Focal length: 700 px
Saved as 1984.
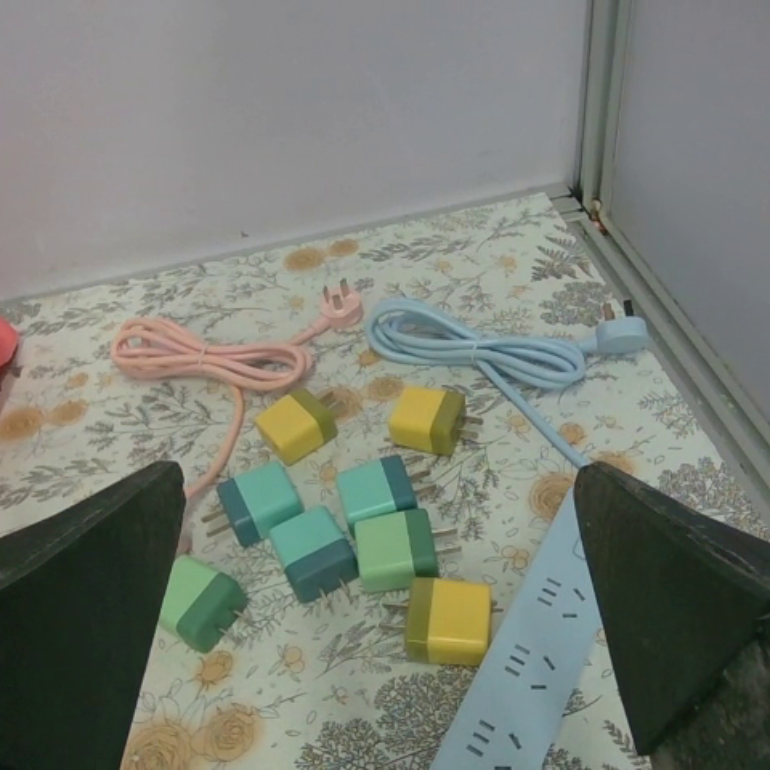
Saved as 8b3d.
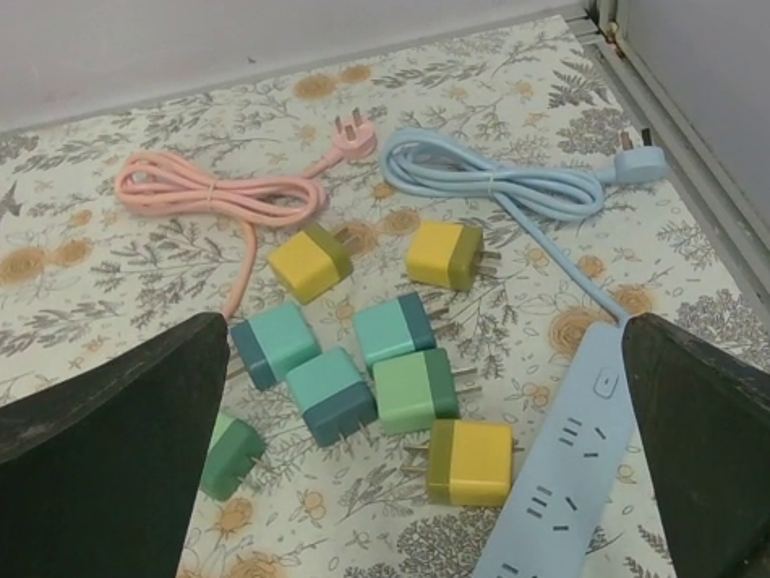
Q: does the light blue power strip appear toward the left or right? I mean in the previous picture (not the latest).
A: Right
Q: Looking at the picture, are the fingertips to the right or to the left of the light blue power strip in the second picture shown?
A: Left
